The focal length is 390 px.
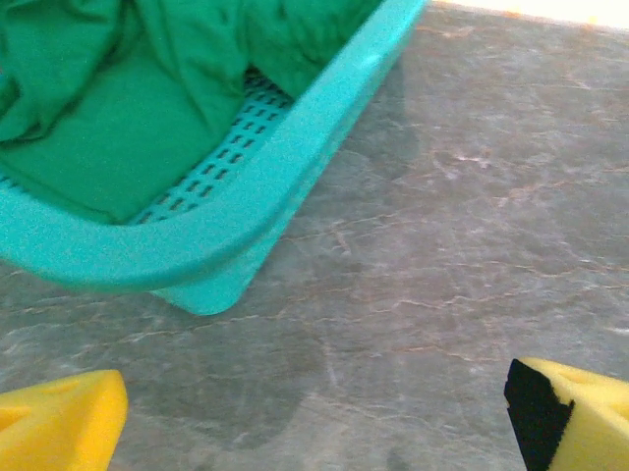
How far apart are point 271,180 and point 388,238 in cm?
13.3

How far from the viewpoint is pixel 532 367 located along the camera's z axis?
8.3cm

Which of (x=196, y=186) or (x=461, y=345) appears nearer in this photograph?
(x=461, y=345)

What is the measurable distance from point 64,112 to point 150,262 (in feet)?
0.745

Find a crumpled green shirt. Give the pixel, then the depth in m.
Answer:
[108,128], 0.237 m

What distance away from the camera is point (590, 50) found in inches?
13.00

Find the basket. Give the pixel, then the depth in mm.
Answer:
(296, 167), 84 mm

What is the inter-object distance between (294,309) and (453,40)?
289 mm

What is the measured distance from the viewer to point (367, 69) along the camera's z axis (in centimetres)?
10.8

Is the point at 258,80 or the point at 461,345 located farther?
the point at 258,80

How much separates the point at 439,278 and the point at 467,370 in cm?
4.5

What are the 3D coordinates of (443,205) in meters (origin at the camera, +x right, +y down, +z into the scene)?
(0.076, -0.018, 0.219)

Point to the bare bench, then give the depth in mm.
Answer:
[473,245], 203 mm

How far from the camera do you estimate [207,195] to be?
8.47 inches

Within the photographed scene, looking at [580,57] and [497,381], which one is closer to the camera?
[497,381]

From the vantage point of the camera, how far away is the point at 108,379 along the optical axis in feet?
0.287

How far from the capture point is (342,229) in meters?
0.208

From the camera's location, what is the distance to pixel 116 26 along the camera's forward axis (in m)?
0.261

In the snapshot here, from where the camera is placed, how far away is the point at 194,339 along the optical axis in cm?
16.9

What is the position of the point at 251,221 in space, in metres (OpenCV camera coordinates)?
(-0.011, -0.003, 0.075)
